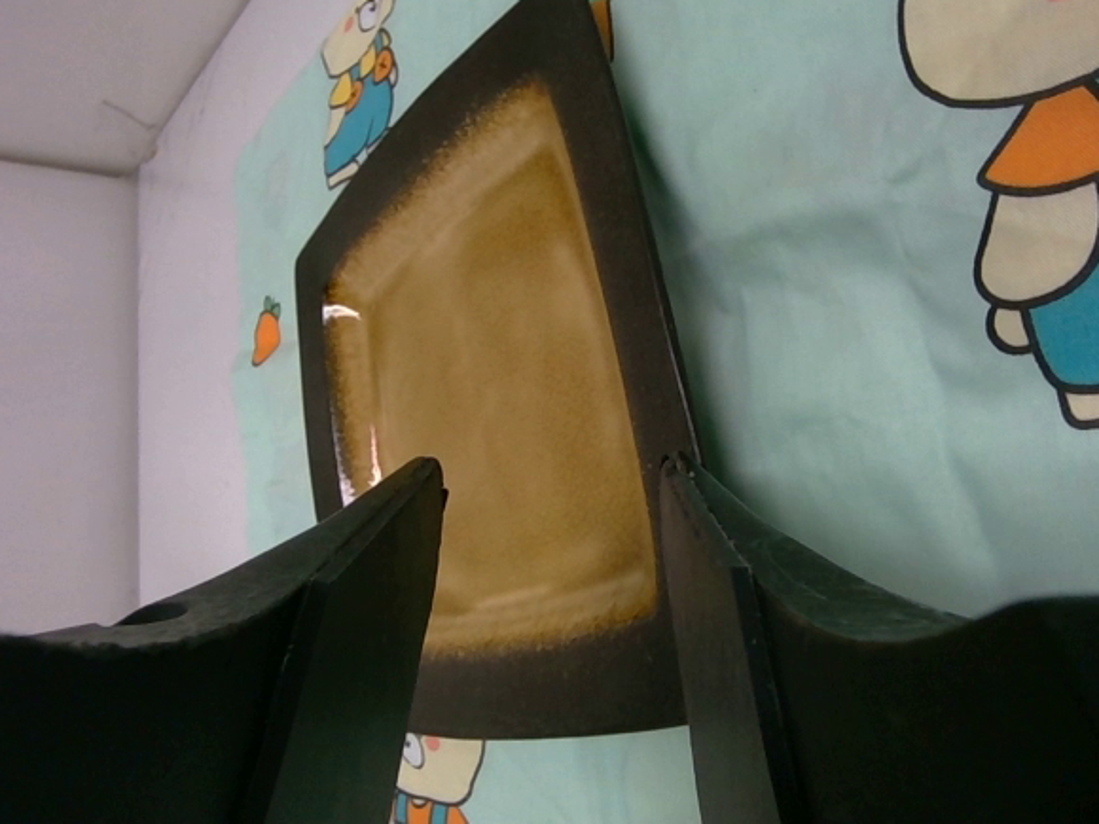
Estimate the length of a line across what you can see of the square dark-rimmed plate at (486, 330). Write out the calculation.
Real size: about 20.2 cm
Opposite edges: (428, 88), (558, 736)
Size in the image = sqrt((558 - 428)^2 + (736 - 88)^2) = 661 px
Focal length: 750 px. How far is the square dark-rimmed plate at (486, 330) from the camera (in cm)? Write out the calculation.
Distance from the camera = focal length * real size / size in the image = 750 * 20.2 / 661 = 22.9 cm
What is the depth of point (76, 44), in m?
0.495
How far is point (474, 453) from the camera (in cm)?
25.0
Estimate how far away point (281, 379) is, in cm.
40.2
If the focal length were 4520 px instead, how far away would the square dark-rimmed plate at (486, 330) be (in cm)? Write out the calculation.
Distance from the camera = focal length * real size / size in the image = 4520 * 20.2 / 661 = 138.1 cm
